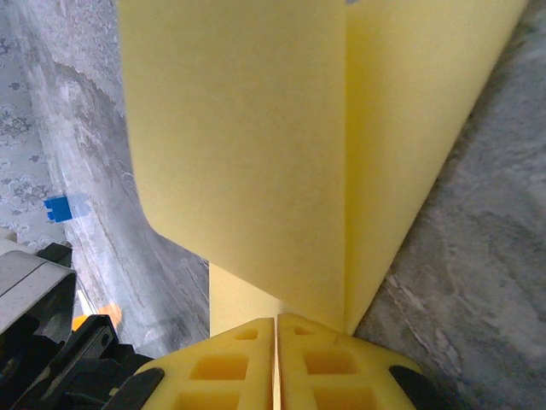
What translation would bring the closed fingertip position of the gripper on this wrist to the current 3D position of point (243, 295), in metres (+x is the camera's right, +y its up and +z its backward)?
(-0.011, 0.006, -0.016)

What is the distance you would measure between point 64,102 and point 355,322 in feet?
1.038

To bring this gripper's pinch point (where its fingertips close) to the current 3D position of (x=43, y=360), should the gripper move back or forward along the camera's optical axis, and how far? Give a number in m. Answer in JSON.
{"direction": "forward", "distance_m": 0.040}

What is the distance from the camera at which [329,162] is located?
0.216 ft

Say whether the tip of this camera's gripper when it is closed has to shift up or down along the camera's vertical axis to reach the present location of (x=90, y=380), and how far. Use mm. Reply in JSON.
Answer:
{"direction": "down", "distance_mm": 40}

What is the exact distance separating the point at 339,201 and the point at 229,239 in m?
0.036

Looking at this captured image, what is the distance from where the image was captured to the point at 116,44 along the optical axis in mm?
153

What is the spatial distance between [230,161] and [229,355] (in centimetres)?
4.4

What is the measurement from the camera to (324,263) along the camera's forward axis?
75 mm

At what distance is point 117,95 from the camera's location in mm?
169

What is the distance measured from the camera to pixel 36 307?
10.5 cm

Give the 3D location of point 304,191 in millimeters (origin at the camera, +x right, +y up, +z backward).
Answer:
(6, 3, -71)

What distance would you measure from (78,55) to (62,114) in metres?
0.122

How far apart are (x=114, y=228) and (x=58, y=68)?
0.143m

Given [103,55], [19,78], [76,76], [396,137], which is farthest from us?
[19,78]

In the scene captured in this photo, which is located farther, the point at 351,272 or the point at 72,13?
the point at 72,13

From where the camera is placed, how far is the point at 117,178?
210 millimetres

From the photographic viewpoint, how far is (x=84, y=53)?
19.8 centimetres

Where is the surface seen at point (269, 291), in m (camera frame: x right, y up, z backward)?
(-0.001, -0.023, -0.089)

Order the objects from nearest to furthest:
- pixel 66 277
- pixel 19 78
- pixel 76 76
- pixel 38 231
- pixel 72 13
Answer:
pixel 66 277
pixel 72 13
pixel 76 76
pixel 19 78
pixel 38 231

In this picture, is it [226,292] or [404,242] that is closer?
[404,242]

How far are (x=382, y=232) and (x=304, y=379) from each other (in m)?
0.031

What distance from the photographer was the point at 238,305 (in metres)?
0.115

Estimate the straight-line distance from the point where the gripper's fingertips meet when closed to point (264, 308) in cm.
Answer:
1.0

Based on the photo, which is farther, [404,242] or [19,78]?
[19,78]

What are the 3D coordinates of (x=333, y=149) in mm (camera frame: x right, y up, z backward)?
(12, 11, -65)

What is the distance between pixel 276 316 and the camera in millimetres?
96
